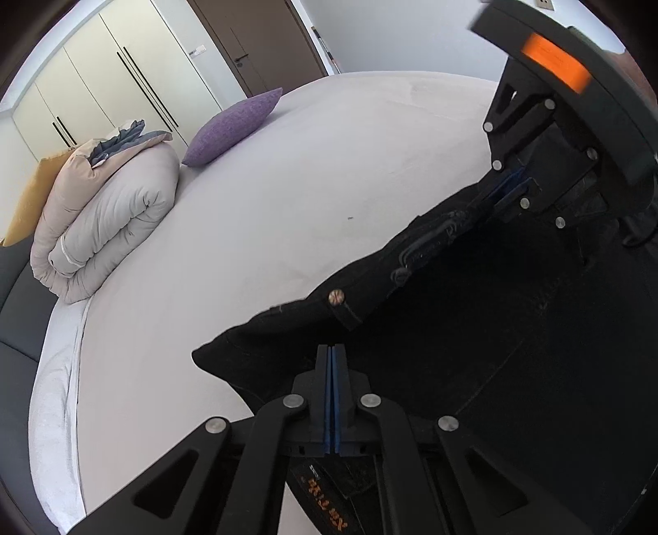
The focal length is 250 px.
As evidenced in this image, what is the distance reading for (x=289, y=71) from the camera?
197.7 cm

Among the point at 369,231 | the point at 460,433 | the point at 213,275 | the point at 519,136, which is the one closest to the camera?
the point at 460,433

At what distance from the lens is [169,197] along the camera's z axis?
24.09 inches

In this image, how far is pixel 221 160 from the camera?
2.265 ft

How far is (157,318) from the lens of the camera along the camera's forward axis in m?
0.352

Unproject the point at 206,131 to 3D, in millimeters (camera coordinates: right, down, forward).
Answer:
(-417, -525, 682)

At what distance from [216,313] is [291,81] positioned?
284.2cm

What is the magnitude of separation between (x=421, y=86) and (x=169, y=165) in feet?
2.763

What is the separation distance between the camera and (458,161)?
0.918 feet

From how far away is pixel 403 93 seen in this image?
0.493m

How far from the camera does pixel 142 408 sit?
26.1 cm

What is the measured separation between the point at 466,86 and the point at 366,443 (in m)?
0.718

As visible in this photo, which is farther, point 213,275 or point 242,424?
point 213,275

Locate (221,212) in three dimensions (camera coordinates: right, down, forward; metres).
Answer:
(-0.208, -0.139, 0.448)

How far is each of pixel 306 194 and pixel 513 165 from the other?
11.28 inches

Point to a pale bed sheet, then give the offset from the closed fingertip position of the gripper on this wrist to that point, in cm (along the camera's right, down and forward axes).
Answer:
[288, 185], offset (-6.7, -19.9, 26.8)

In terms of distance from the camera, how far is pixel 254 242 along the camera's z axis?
0.346 metres

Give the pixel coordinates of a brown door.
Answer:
(255,41)

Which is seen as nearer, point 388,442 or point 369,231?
point 388,442
